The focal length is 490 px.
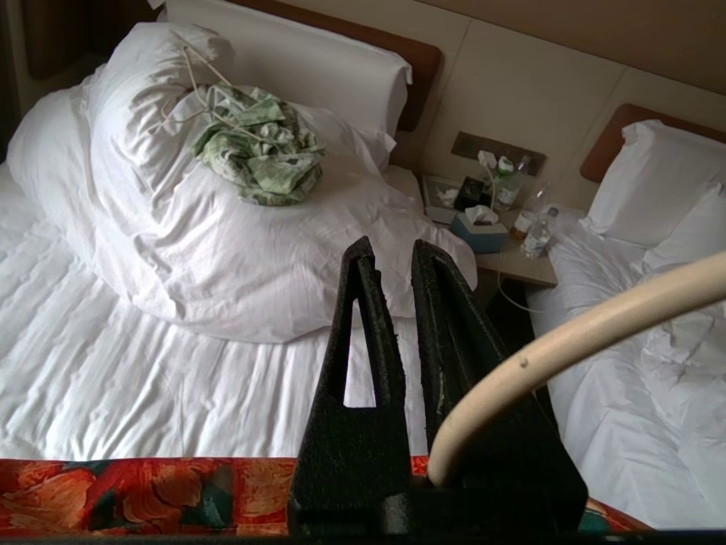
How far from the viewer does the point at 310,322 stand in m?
1.048

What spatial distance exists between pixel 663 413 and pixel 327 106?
1.220 meters

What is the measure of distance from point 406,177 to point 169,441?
47.39 inches

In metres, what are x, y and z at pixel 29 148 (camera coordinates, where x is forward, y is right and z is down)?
(1.147, -0.790, -0.293)

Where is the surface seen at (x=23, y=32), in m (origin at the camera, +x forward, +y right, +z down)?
(1.284, -0.899, -0.635)

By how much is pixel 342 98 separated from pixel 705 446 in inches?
49.66

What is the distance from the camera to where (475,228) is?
1609 mm

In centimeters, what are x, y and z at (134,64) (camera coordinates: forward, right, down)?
(102.7, -48.2, -43.9)

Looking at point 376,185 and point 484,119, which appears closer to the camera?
point 376,185

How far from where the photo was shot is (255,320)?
1.010 m

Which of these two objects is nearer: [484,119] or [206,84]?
[206,84]

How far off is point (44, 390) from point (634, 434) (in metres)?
1.257

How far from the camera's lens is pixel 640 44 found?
4.975 ft

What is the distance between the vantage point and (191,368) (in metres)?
0.968

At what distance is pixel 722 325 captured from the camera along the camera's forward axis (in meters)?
1.327

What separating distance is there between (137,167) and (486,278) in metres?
1.189

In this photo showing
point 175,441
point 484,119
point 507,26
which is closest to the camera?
point 175,441

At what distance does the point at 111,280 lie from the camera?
103.8 cm

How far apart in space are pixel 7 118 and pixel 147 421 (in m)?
1.204

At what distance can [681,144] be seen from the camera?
161.8 centimetres

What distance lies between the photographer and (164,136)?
0.960 meters

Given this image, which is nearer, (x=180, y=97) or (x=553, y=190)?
(x=180, y=97)

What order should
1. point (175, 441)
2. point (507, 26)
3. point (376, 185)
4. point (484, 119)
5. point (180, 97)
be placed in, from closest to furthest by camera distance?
point (175, 441), point (180, 97), point (376, 185), point (507, 26), point (484, 119)
